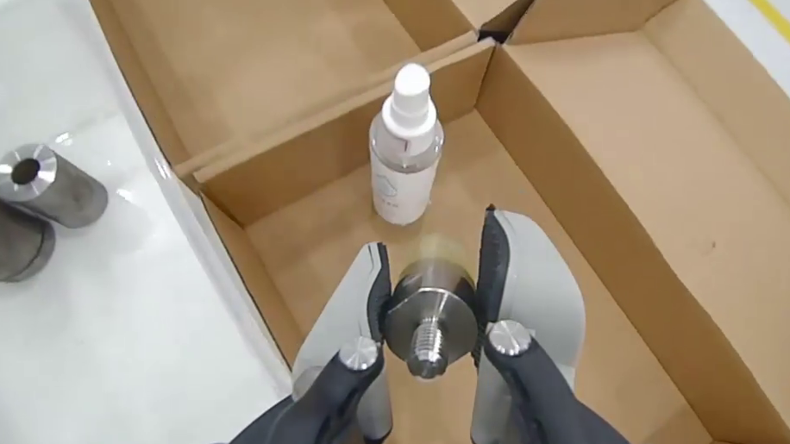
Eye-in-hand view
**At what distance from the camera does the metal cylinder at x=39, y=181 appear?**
23.2 centimeters

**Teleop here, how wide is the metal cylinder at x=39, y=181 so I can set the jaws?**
3.7 centimeters

